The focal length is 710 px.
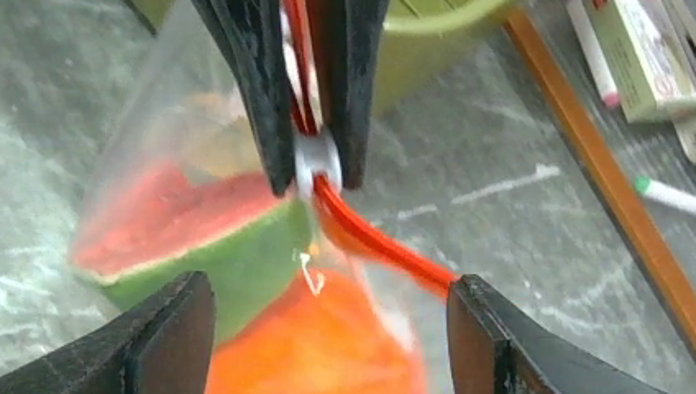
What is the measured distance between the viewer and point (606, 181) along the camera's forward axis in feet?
1.679

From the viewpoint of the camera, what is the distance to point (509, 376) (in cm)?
9.2

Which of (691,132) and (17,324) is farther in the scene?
(691,132)

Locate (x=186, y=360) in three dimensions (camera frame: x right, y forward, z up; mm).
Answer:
(-28, 125, -29)

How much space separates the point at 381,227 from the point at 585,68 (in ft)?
0.754

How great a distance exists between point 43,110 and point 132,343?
352mm

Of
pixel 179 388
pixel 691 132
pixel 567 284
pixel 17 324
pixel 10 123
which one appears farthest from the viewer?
pixel 691 132

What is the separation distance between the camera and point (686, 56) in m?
0.547

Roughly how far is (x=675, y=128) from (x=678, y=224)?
78 millimetres

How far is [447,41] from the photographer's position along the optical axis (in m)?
0.340

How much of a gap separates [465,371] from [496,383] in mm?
31

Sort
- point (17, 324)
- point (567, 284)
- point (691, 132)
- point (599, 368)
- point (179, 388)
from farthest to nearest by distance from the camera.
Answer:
point (691, 132), point (567, 284), point (17, 324), point (179, 388), point (599, 368)

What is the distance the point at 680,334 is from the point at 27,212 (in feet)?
1.441

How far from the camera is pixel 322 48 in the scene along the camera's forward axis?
14.1 centimetres

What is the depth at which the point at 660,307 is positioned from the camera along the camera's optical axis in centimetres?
51.1

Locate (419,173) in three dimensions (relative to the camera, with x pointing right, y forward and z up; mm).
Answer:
(49, 485, 16)

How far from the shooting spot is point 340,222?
0.153 m

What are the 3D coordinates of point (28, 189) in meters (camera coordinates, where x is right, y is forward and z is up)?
(-0.176, 0.394, 0.004)

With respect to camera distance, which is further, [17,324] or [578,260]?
[578,260]

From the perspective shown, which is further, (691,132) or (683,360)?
(691,132)

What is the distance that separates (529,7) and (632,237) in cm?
20.0

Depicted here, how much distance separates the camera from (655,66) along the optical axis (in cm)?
52.6

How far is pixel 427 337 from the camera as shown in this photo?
0.439 metres
